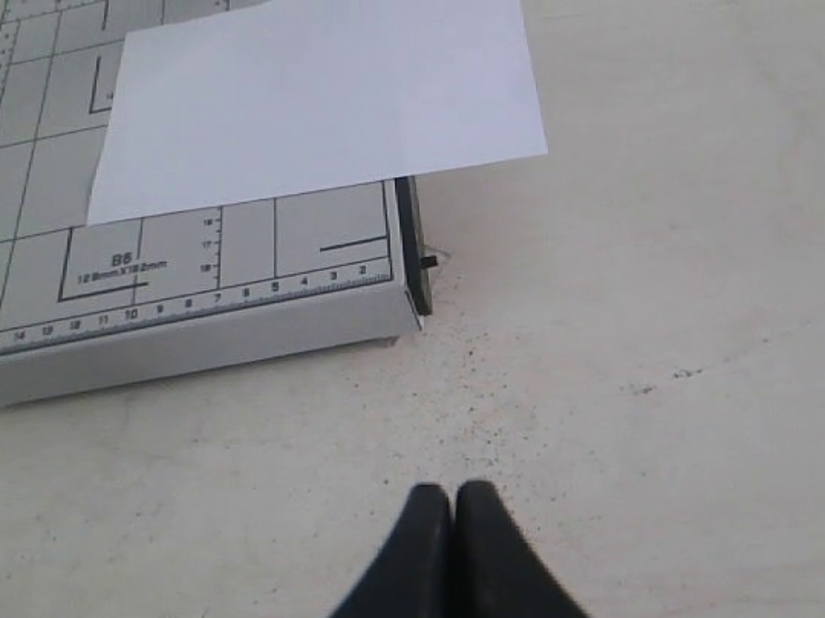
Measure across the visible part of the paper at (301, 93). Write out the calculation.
True size ≈ 16.5 cm
Endpoints: (110, 123), (528, 59)
Size in pixels = sqrt((528 - 110)^2 + (123 - 59)^2) = 423 px
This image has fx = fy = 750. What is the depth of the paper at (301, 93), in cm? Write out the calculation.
Depth = focal length * true size / size in pixels = 750 * 16.5 / 423 = 29.3 cm
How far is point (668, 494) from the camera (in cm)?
23.2
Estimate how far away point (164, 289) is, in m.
0.255
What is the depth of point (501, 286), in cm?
27.7
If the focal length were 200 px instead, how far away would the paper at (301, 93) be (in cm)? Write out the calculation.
Depth = focal length * true size / size in pixels = 200 * 16.5 / 423 = 7.8 cm
